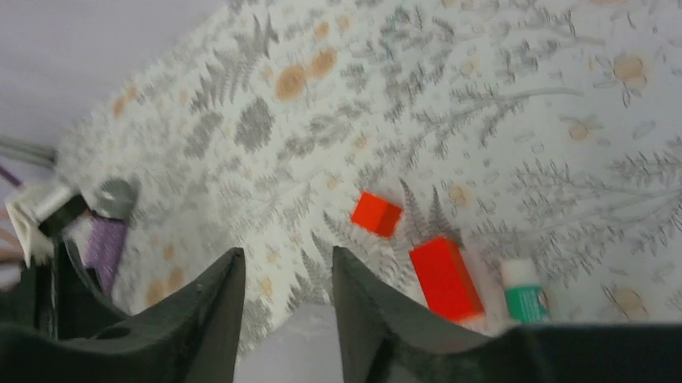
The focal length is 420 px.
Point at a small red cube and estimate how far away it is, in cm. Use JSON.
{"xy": [375, 213], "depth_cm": 29.0}
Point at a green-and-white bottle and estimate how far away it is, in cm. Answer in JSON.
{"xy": [526, 291], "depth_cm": 22.5}
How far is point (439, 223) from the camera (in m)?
0.28
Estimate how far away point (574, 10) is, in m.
0.26
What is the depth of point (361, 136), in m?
0.34
